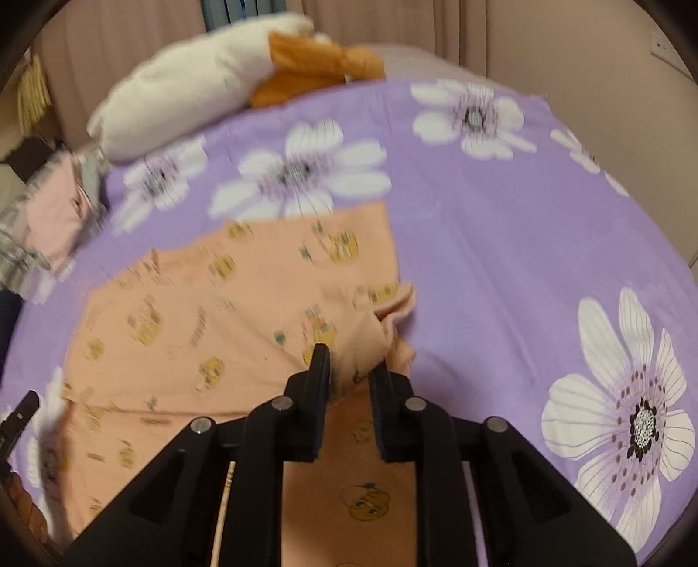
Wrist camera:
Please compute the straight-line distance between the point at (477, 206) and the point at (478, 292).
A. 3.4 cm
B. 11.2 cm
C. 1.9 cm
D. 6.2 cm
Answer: B. 11.2 cm
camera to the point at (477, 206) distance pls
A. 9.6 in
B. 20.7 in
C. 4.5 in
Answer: A. 9.6 in
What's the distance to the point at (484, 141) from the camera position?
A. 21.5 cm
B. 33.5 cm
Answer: B. 33.5 cm
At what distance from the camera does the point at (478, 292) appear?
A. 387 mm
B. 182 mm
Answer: B. 182 mm
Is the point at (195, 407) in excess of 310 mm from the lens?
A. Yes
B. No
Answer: B. No
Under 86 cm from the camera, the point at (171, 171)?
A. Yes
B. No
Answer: A. Yes
